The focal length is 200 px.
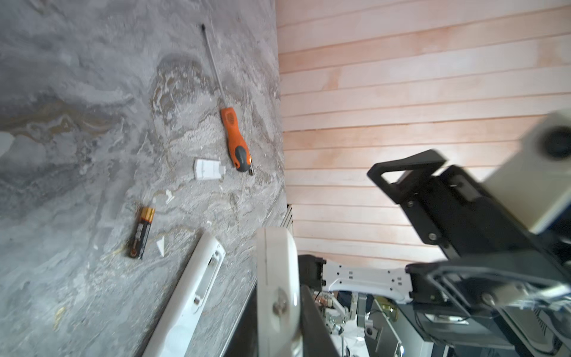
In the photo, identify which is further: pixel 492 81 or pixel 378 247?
pixel 378 247

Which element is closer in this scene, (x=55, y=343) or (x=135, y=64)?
(x=55, y=343)

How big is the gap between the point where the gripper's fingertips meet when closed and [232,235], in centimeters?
27.8

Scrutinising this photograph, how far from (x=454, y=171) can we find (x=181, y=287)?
31.6cm

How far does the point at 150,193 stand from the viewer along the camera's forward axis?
0.196 m

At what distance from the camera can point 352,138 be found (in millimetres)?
713

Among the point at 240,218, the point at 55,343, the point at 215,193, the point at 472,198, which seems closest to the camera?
the point at 55,343

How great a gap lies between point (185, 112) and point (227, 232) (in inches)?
7.38

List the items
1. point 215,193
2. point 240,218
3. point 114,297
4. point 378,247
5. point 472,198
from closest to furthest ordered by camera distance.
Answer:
point 114,297, point 472,198, point 215,193, point 240,218, point 378,247

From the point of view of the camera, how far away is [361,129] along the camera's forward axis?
2.285ft

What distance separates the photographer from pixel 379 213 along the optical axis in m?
0.773

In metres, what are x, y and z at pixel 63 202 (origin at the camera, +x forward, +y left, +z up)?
(0.133, 0.143, -0.011)

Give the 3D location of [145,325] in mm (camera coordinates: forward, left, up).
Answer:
(193, 129, -128)

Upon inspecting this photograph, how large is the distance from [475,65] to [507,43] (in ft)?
0.240

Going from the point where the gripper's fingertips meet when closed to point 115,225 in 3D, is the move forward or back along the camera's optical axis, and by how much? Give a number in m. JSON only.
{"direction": "forward", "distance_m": 0.071}

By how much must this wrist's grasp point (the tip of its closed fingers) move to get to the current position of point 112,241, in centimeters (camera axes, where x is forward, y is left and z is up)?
(6.8, 13.5, 0.7)

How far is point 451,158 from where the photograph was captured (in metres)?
0.657

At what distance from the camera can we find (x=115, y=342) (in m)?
0.166

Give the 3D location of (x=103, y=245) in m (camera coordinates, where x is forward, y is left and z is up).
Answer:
(0.156, 0.137, -0.045)

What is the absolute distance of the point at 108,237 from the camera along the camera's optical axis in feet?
0.524

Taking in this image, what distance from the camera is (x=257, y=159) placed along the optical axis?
466 millimetres

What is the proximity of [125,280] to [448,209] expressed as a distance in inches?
12.17

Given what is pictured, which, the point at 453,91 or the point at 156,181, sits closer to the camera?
the point at 156,181

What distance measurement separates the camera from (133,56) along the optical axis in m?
0.177

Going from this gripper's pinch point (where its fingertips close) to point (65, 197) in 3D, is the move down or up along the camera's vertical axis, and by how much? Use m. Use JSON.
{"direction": "up", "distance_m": 0.043}

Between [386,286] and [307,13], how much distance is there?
2.476ft

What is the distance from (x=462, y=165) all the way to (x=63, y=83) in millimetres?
909
